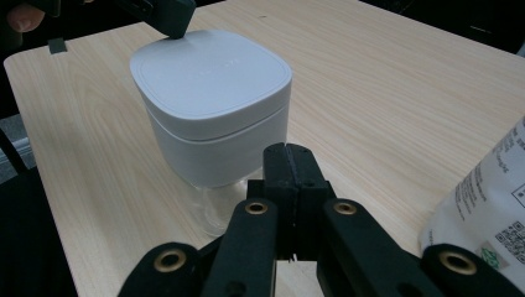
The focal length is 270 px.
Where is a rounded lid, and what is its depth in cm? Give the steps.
Position in the image: (211, 93)
Endpoints: (144, 101), (285, 62)
Apparent span = √((285 - 144)² + (101 - 62)²) = 146 px
Real span ≈ 7.6 cm
Depth = focal length × real span / apparent span = 270 × 7.6 / 146 = 14.1 cm
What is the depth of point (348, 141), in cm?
26.9
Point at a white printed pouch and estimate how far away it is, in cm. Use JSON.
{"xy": [489, 191], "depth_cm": 13.2}
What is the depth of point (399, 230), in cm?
20.5
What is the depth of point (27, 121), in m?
0.282
